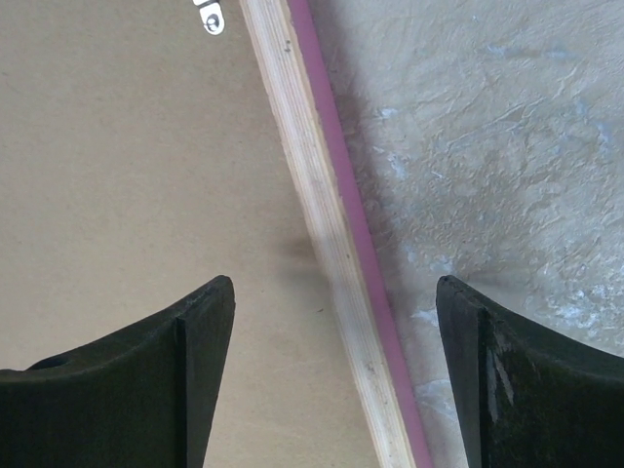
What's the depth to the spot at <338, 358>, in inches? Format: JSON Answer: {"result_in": 6.9}
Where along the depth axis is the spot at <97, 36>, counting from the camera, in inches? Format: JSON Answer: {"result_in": 6.8}
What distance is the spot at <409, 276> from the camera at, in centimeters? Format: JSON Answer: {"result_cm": 15.5}
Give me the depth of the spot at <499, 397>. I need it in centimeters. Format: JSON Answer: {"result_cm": 8.9}
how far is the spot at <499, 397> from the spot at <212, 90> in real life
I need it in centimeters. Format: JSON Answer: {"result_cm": 13.8}
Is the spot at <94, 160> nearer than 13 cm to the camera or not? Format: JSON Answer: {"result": false}
